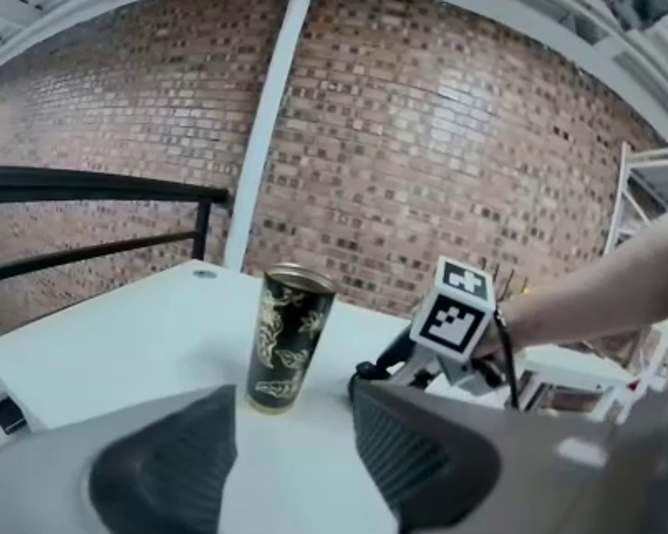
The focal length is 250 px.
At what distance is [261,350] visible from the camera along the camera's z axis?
25.3 cm

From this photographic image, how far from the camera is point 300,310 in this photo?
0.23m

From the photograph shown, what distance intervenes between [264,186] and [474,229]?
3.612 ft

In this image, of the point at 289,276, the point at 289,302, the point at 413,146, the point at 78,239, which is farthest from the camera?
the point at 78,239

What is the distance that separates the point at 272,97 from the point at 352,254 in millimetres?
856

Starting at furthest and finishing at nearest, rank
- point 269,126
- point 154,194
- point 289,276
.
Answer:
point 269,126, point 154,194, point 289,276

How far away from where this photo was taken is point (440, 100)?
3.636 feet

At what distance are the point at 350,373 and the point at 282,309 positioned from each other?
0.763 ft

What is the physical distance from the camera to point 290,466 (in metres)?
0.21

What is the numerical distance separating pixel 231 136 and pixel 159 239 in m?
0.71

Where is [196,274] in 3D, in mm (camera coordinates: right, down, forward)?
(-354, 20, 581)

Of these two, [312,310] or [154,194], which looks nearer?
[312,310]

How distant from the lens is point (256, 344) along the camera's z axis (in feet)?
0.85

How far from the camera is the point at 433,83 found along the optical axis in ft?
3.58

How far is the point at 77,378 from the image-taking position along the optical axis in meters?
0.18

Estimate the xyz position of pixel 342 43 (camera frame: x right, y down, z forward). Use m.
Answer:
(0.096, -1.149, 1.052)

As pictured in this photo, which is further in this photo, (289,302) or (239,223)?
(239,223)

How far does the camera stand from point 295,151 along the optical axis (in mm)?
1184

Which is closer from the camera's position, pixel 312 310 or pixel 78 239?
pixel 312 310

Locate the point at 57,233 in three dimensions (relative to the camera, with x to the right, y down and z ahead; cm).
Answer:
(-231.2, -29.3, 131.3)

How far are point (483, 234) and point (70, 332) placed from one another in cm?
154.6

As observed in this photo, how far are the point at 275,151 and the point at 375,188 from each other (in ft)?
1.76

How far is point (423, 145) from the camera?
3.808 ft
